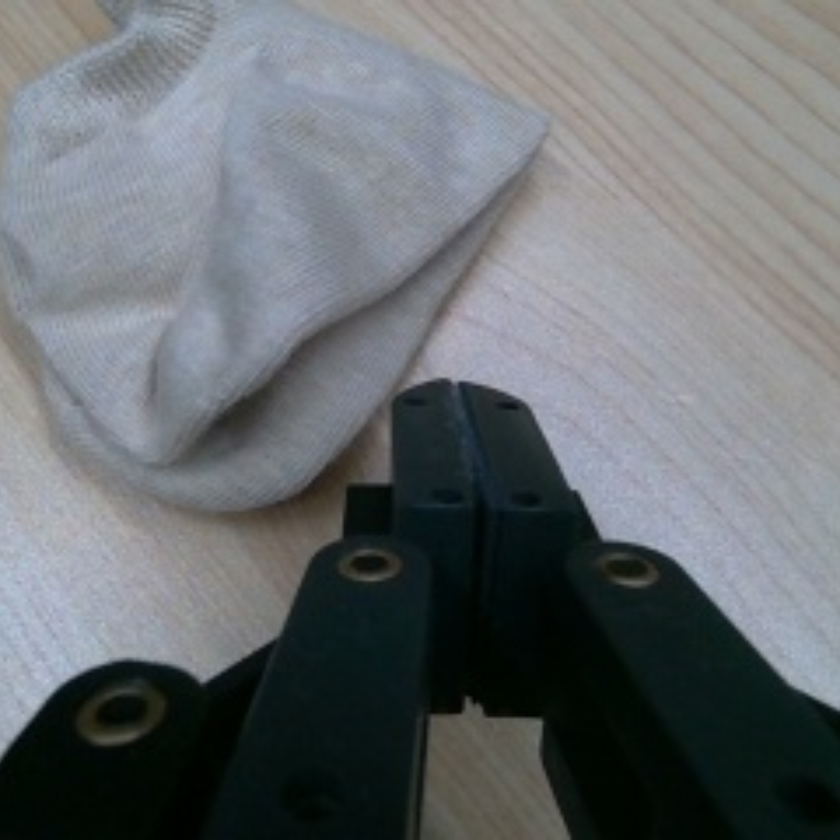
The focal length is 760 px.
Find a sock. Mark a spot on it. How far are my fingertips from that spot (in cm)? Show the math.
Where the fingertips would meet: at (450, 463), depth ≈ 11.2 cm
Sock: at (229, 225), depth ≈ 12.4 cm
Ahead = object depth − fingertip depth = 12.4 − 11.2 = 1.2 cm
Right of the fingertips ≈ -3.5 cm
Down from the fingertips ≈ -3.8 cm
Total distance = √(ahead² + right² + down²) = √(1.2² + (-3.5)² + (-3.8)²) = 5.3 cm
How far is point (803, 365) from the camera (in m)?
0.13
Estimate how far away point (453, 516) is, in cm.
7.6
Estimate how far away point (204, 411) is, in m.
0.10
